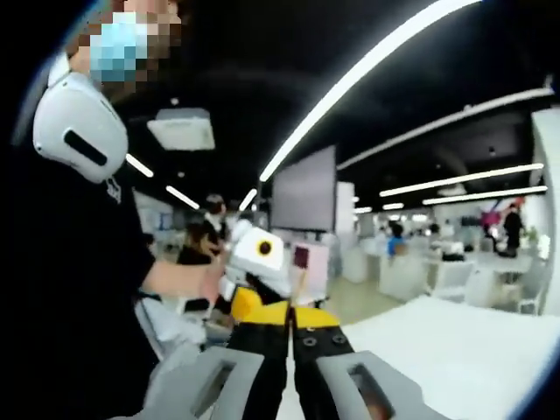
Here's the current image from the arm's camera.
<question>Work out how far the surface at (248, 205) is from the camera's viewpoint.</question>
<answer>Approx. 544 centimetres.</answer>
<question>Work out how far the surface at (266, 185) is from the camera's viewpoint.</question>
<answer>Approx. 492 centimetres.</answer>
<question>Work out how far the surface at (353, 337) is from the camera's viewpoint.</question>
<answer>Approx. 62 centimetres.</answer>
